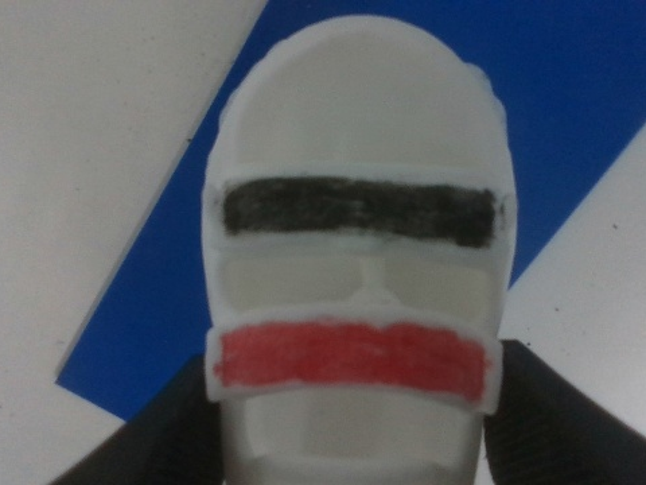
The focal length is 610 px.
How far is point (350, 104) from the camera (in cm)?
9.5
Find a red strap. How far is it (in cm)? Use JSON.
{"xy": [353, 357], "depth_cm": 8.7}
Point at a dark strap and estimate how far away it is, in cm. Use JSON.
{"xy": [360, 213], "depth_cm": 9.0}
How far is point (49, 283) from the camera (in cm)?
18.8
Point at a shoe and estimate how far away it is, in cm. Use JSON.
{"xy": [360, 256], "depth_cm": 9.0}
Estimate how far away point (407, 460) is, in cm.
9.3
